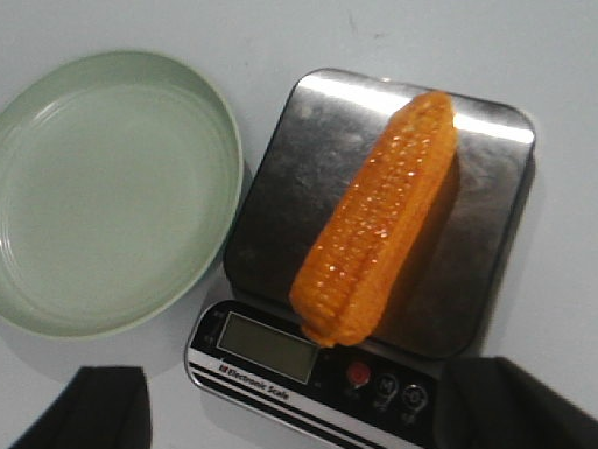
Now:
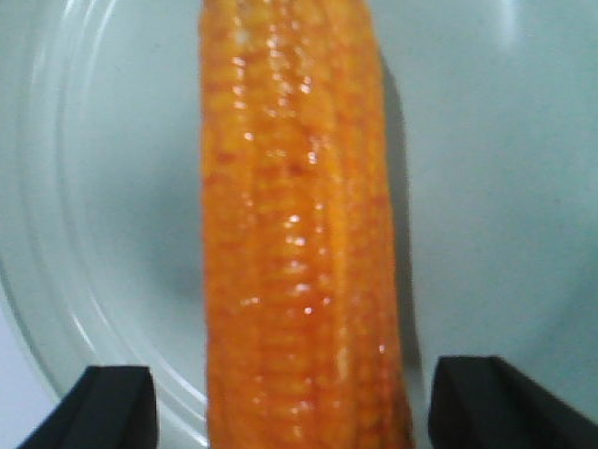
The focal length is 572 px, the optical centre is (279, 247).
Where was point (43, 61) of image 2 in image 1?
[13, 134]
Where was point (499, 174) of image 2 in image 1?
[165, 210]
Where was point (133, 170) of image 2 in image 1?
[33, 185]
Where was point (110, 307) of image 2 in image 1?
[0, 237]
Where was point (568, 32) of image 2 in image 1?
[194, 169]
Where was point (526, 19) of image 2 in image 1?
[185, 163]
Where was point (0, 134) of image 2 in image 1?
out of view
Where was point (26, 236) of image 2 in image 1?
out of view
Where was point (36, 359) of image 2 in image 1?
out of view
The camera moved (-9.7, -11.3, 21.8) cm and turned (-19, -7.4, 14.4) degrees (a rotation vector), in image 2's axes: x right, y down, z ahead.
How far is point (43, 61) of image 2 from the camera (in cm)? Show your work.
In image 1: (13, 134)
Lens distortion: small
With the camera's turn undone = (13, 134) rotated by (19, 7.4, -14.4) degrees = (30, -1)
Parallax in y = -1 - 61 = -62 px
Pixels from centre = -1 - 247 = -248 px
Depth = (focal length × move down - pixels from centre × move ahead) / parallax = (572 × (-11.3) - (-248) × 21.8) / (-62) = (-6463.6 - (-5406.4)) / (-62) = -1057.2 / (-62) = 17.1 cm
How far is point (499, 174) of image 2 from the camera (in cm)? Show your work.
In image 1: (165, 210)
Lens distortion: small
With the camera's turn undone = (165, 210) rotated by (19, 7.4, -14.4) degrees = (204, 35)
Parallax in x = 204 - 499 = -295 px
Pixels from centre = 204 - 279 = -75 px
Depth = (focal length × move right - pixels from centre × move ahead) / parallax = (572 × (-9.7) - (-75) × 21.8) / (-295) = (-5548.4 - (-1635)) / (-295) = -3913.4 / (-295) = 13.3 cm
